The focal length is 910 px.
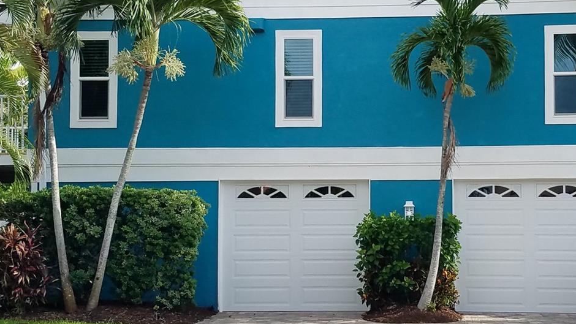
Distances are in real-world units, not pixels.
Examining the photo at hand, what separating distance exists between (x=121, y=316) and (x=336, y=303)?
3.64m

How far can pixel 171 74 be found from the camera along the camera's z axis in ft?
44.2

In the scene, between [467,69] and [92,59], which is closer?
[467,69]

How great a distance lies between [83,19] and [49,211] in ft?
11.6

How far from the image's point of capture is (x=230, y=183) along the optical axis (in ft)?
50.2

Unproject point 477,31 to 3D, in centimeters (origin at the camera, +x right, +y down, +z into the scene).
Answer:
(276, -191, 1308)

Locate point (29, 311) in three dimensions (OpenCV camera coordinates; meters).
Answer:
(-3.69, 2.14, 13.39)

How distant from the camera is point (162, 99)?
1530 centimetres

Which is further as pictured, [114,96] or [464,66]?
[114,96]

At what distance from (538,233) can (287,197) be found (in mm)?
4192

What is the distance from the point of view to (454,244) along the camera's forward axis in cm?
1377

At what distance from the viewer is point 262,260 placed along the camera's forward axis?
50.0ft

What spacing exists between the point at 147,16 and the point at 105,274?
4.02m

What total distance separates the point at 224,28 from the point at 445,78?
146 inches

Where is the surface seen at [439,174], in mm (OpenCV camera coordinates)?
(2481, 202, 14722)

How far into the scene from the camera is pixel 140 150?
15277 millimetres

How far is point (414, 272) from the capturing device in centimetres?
1376

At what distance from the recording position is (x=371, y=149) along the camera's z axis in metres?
14.9

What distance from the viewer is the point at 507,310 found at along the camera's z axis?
1467cm

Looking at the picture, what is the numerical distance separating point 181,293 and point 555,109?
663cm

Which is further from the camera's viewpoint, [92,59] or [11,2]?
[92,59]
